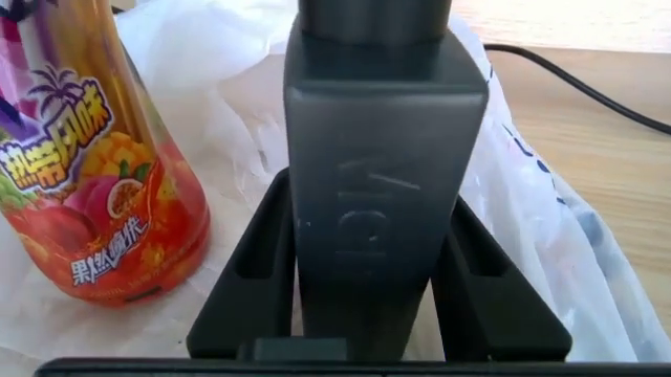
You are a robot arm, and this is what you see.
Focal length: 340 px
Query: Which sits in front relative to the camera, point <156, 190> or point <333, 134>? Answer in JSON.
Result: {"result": "point <333, 134>"}
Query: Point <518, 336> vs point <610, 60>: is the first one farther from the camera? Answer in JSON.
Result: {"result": false}
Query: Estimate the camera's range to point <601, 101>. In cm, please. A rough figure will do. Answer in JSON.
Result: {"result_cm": 23}
